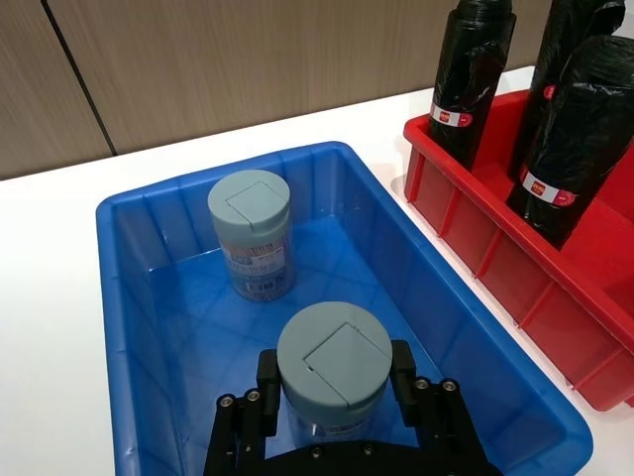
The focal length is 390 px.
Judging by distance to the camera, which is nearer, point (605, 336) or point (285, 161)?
point (605, 336)

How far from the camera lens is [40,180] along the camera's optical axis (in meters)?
0.38

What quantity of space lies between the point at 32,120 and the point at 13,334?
20.0 centimetres

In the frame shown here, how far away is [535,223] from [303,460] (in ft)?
0.62

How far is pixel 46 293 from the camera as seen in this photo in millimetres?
285

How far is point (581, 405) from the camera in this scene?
0.23 m

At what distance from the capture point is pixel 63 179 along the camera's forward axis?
0.38 metres

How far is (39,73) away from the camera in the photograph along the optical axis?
12.95 inches

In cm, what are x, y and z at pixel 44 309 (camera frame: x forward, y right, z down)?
(27.5, -19.6, 5.4)

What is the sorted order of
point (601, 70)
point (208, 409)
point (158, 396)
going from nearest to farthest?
point (601, 70) → point (158, 396) → point (208, 409)

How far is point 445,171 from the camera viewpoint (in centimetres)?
27.8

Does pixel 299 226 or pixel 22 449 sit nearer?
pixel 22 449

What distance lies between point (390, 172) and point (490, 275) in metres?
0.15

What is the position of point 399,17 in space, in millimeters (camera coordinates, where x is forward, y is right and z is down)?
(428, 89, -239)

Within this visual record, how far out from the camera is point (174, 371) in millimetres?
237

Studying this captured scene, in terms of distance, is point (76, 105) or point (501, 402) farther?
point (76, 105)

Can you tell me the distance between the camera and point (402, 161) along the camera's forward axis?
403 mm

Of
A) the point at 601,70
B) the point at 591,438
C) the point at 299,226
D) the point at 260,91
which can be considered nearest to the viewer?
the point at 591,438

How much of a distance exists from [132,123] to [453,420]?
1.266 feet

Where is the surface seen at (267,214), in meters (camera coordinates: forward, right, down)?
(0.218, -0.028, -0.011)

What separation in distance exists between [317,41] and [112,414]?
1.255 ft

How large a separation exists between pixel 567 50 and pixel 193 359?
0.34 meters

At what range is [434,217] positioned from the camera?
1.063 feet
